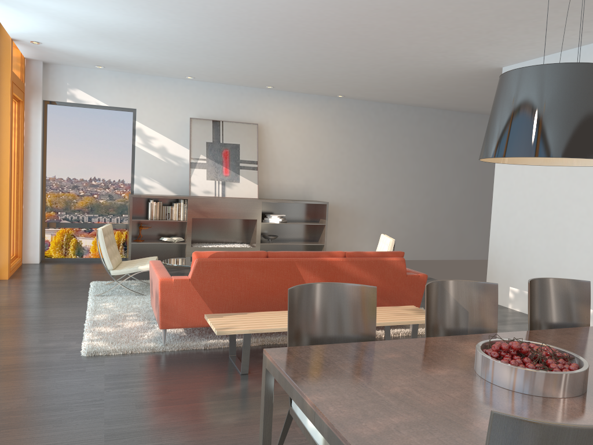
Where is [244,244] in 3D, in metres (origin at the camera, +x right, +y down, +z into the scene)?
(-0.89, 0.44, 8.72)

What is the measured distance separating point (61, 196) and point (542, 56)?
7.31 meters

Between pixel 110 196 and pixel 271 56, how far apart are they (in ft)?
12.3

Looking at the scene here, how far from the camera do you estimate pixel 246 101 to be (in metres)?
9.22

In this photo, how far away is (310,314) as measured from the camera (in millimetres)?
2567

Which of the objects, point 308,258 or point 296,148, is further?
point 296,148

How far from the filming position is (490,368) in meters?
2.05

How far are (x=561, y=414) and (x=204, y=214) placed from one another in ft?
23.3

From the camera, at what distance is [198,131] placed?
8.79 metres

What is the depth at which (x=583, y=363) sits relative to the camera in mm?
2056

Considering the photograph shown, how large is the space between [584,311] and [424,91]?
6.30m

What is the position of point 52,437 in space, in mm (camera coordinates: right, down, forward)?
(-1342, 1211, 2831)

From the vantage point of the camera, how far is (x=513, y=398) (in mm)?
1903

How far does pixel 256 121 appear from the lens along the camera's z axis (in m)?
9.31

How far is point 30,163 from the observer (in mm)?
7976

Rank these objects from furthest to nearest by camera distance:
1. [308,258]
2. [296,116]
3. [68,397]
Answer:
[296,116], [308,258], [68,397]

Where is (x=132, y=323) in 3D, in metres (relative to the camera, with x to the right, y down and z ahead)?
(-1.59, 1.02, 5.00)

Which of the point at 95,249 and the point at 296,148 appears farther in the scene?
the point at 296,148

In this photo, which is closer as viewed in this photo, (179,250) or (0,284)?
(0,284)

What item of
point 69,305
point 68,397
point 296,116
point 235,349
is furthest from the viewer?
point 296,116

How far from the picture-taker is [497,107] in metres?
2.05

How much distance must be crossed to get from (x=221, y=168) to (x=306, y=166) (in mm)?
1703

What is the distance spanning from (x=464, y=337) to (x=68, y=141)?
751 centimetres
